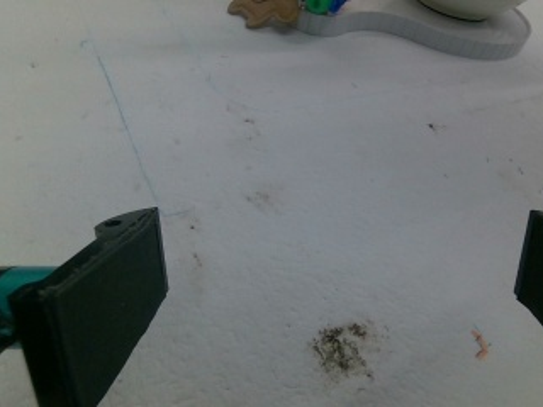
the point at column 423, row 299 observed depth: 14.7 centimetres
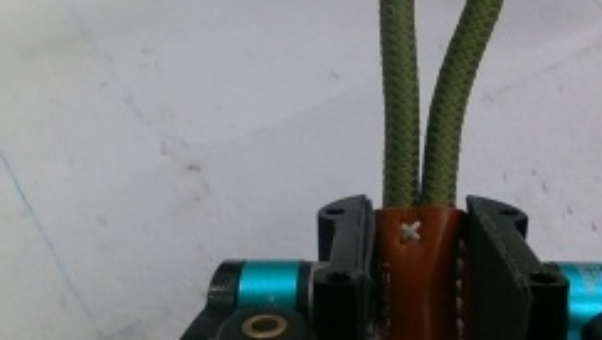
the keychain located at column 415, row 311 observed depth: 9.1 centimetres
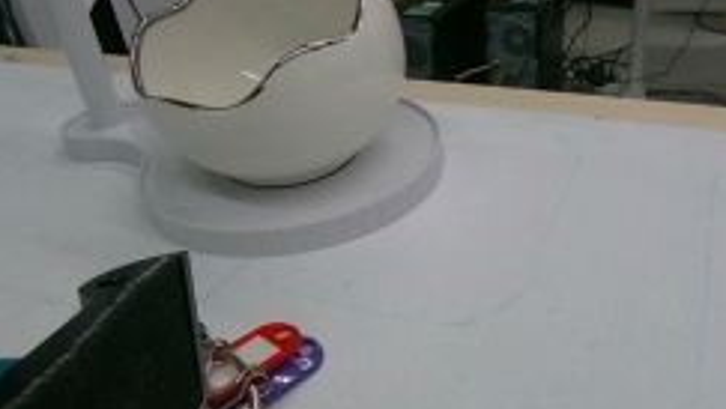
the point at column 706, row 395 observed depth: 20.5 centimetres
